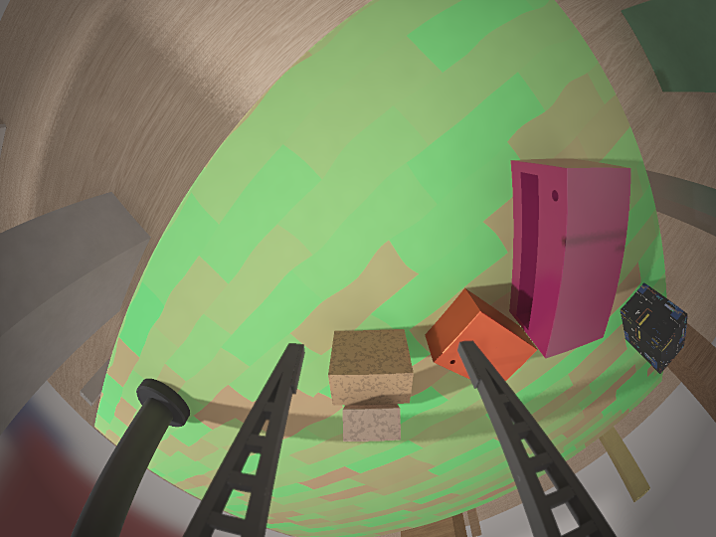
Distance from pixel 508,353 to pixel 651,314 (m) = 0.224
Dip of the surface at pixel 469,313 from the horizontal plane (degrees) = 89
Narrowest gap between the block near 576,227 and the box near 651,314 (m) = 0.127
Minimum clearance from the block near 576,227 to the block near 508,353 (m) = 0.006
